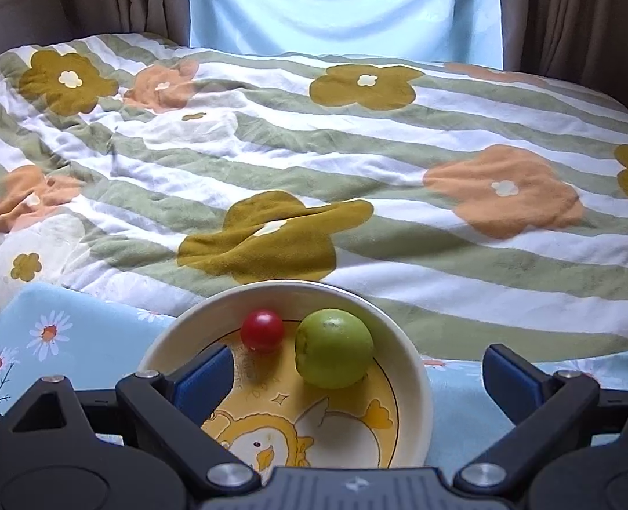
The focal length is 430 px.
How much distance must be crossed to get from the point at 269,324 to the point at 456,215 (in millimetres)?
443

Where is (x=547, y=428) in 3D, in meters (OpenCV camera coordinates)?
(0.042, 0.032, 0.066)

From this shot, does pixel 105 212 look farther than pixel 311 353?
Yes

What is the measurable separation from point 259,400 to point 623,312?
0.503m

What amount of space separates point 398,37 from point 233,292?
1296mm

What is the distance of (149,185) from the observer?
0.826 metres

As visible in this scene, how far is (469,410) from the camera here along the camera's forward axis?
272 mm

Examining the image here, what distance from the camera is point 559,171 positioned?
72.5cm

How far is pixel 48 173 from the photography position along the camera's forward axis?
0.901 m

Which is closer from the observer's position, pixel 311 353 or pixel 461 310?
pixel 311 353

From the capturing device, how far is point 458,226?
632mm

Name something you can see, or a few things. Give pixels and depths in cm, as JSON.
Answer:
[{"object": "small red tomato", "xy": [262, 330], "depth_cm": 30.4}, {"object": "green apple", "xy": [334, 348], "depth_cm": 26.8}, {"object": "cream plate", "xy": [417, 384], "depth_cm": 25.7}, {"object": "light blue daisy-print cloth", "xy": [37, 332], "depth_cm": 35.2}, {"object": "striped flower quilt", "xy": [351, 170], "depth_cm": 78.1}]

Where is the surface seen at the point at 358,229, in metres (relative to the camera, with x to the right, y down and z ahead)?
(0.066, -0.037, 0.635)

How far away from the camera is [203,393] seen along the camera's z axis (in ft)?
0.368

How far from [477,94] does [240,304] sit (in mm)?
854

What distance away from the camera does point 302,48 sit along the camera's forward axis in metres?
1.418

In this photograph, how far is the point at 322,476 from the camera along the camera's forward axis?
0.193 ft

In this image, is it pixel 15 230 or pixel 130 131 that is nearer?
pixel 15 230
